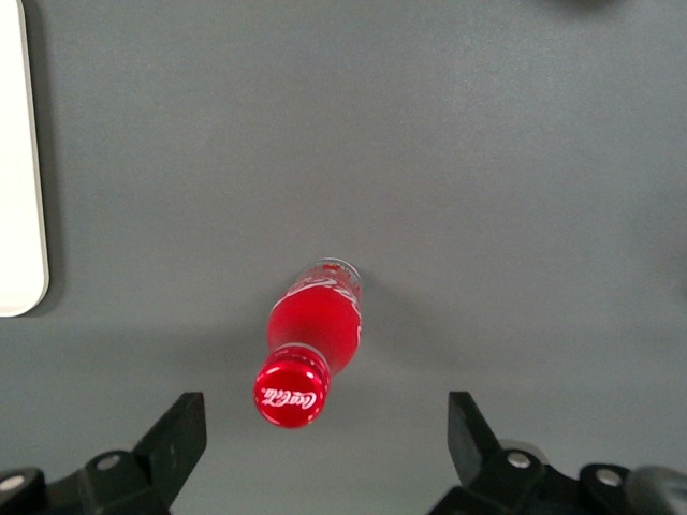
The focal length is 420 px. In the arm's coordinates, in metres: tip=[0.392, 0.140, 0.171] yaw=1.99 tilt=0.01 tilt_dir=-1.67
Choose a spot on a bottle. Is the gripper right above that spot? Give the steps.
Bottle: at (313, 324)
Where the gripper would land: (322, 399)
Error right in the image ≈ -0.007 m
Error up in the image ≈ 0.016 m
Image right, in the arm's axes = (cos(yaw), sin(yaw)) = (cos(1.99), sin(1.99)) = (-0.407, 0.913)
Image up, in the arm's axes = (-sin(yaw), cos(yaw)) = (-0.913, -0.407)
Move = error right × image right + error up × image up = -0.007 × (-0.407, 0.913) + 0.016 × (-0.913, -0.407) = (-0.012, -0.013) m
New position = tip + move = (0.392, 0.140) + (-0.012, -0.013) = (0.380, 0.127) m
Distance to move = √((-0.012)² + (-0.013)²) = 0.018 m
Lined up (within 0.02 m)? 0.018 < 0.02, so yes
